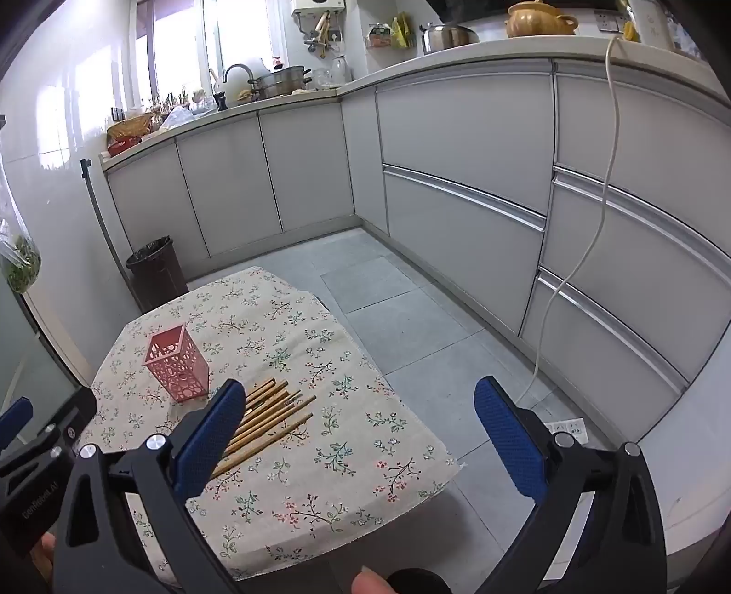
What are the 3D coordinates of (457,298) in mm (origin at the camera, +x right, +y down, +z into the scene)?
(323, 5, 964)

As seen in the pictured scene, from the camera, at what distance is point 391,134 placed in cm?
89.2

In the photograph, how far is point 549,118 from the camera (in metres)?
0.362

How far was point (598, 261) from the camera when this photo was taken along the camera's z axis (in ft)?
1.247

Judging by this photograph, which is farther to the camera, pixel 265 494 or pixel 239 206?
pixel 239 206

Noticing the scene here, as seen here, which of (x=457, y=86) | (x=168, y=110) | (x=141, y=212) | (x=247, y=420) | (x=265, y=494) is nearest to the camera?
(x=265, y=494)

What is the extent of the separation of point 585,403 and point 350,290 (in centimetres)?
87.2

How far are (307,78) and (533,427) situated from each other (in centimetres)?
174.2

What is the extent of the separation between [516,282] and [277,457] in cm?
62.1

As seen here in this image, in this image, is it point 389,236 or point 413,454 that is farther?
point 389,236

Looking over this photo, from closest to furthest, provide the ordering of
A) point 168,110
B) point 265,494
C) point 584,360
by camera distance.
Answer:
point 265,494, point 584,360, point 168,110

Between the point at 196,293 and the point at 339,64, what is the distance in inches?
65.76

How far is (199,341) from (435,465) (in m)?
0.483

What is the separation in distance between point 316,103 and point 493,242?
1.079 m

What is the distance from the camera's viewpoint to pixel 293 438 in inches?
13.07

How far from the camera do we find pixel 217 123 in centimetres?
98.0

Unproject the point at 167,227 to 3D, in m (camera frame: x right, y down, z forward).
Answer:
(-0.969, -0.349, 1.113)

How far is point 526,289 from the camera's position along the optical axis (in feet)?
1.945

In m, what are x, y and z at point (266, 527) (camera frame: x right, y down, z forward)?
(-0.110, 0.260, 0.225)

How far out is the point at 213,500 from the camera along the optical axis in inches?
9.80

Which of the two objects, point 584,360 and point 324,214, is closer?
point 584,360

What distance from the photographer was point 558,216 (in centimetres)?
44.1

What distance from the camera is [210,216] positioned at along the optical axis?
1195 millimetres
